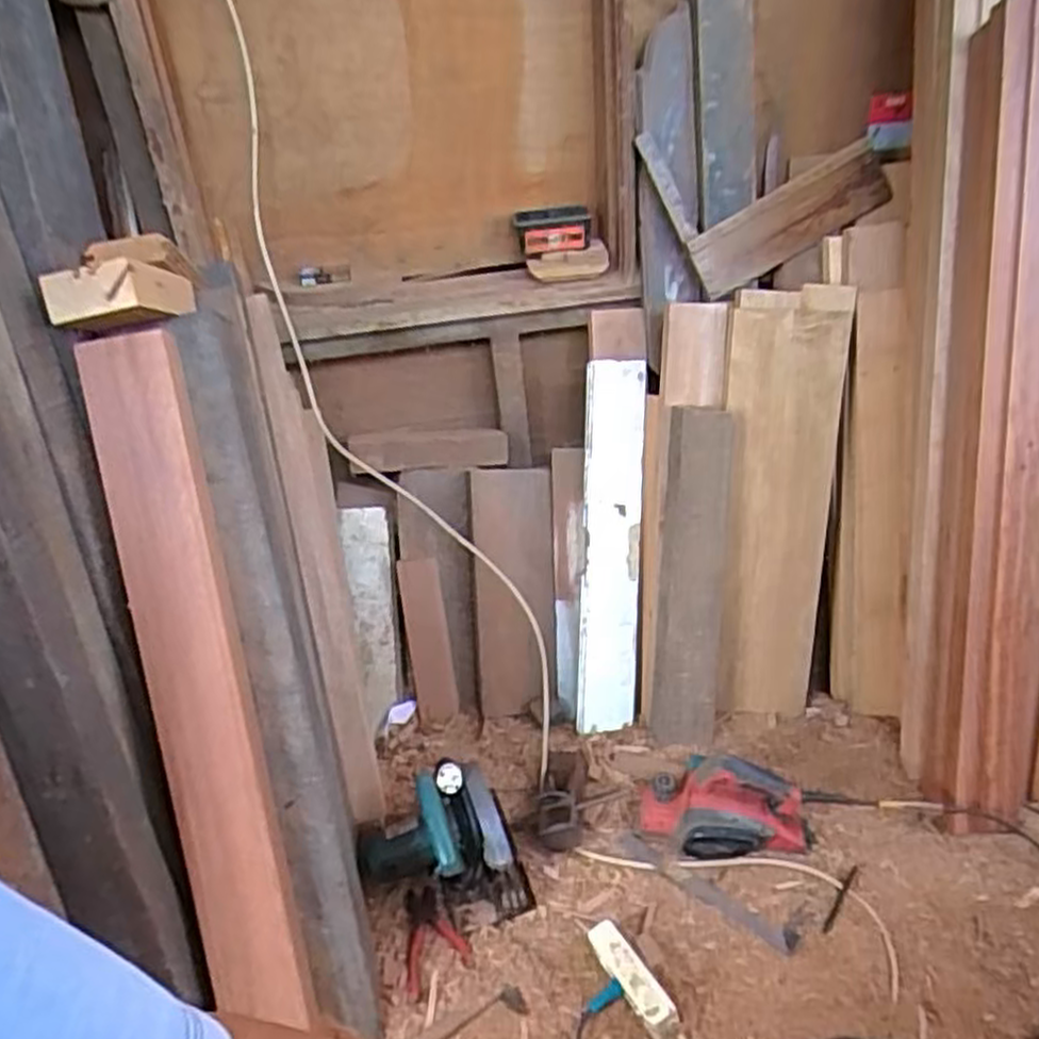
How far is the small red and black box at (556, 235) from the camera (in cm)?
149.5
